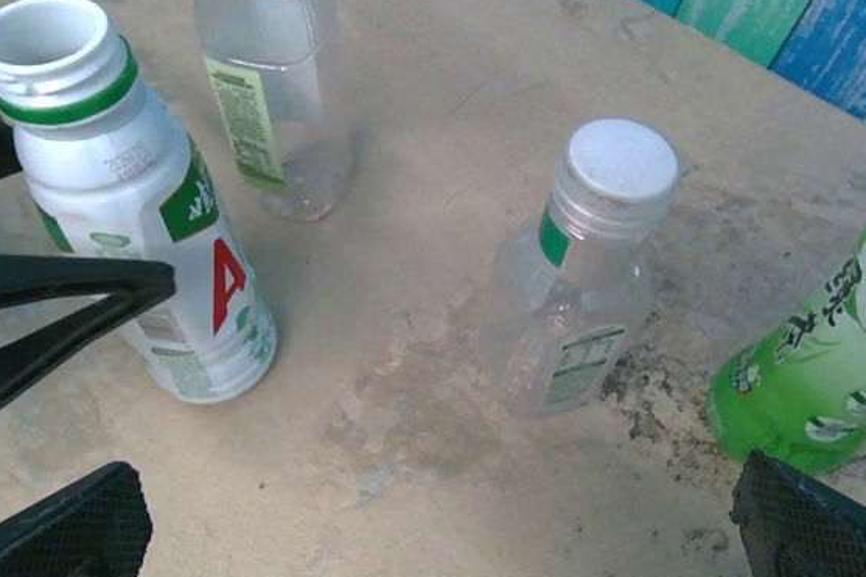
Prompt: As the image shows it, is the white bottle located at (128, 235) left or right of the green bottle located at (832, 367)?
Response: left

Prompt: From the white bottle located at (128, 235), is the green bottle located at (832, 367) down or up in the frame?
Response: down

